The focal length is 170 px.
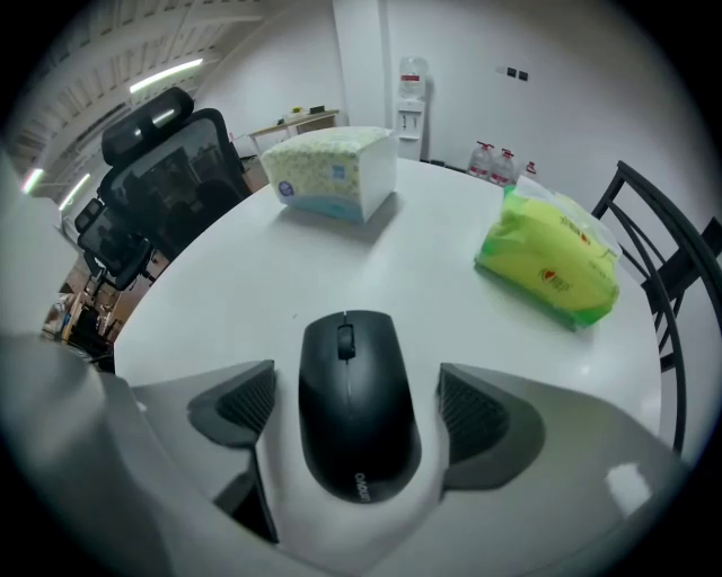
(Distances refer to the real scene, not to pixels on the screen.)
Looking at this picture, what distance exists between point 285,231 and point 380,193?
119 millimetres

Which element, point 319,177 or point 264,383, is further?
point 319,177

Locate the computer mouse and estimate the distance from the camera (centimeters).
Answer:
(353, 390), 8.1 centimeters

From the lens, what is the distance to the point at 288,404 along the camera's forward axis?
93mm

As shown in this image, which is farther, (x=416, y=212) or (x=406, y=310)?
(x=416, y=212)

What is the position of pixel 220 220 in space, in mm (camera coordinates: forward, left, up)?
(235, 239, 111)

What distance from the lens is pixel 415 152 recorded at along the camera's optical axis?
156.2 cm

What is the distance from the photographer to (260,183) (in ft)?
7.72

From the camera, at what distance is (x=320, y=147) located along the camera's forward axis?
0.13m

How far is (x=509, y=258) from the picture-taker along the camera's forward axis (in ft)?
0.36

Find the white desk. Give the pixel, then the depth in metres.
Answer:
(430, 258), 0.146 metres

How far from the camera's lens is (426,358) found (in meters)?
0.10

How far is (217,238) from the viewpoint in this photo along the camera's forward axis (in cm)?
20.5

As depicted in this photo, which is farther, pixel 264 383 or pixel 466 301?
pixel 466 301

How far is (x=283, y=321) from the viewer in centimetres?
12.6

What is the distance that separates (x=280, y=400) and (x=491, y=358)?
146 millimetres

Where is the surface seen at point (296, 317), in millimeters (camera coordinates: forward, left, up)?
(127, 50, -26)

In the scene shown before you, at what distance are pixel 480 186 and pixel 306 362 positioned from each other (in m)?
0.33

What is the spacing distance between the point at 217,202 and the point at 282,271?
0.72 meters
